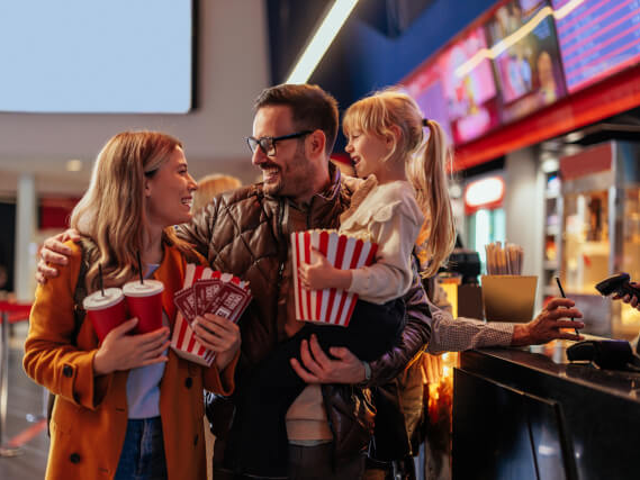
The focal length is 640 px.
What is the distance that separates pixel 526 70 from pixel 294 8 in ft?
10.2

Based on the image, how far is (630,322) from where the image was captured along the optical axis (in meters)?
6.11

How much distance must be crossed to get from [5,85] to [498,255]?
8.35m

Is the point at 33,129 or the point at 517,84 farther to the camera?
the point at 33,129

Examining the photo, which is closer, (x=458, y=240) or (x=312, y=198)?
(x=312, y=198)

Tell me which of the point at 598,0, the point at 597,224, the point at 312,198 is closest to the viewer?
the point at 312,198

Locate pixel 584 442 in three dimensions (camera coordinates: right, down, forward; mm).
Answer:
(562, 430, 1370)

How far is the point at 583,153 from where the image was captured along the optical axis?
6.56 meters

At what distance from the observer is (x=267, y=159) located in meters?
1.90

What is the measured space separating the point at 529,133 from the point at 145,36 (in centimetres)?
512

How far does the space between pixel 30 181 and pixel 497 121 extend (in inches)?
398

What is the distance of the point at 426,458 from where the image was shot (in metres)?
2.43

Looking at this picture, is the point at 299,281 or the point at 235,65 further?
the point at 235,65

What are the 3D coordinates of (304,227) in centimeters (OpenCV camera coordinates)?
(-5, -4, 194)

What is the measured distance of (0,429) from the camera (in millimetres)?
4863

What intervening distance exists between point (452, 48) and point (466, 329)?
16.9 feet

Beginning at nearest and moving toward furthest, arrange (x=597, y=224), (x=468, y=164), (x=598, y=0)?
1. (x=598, y=0)
2. (x=597, y=224)
3. (x=468, y=164)

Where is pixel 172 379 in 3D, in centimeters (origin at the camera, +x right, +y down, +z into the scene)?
(-40, 38, 175)

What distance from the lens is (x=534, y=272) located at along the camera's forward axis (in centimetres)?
780

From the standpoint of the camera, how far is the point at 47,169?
483 inches

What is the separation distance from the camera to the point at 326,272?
154 centimetres

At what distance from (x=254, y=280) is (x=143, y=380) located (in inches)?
16.2

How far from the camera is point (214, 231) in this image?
2.01 meters
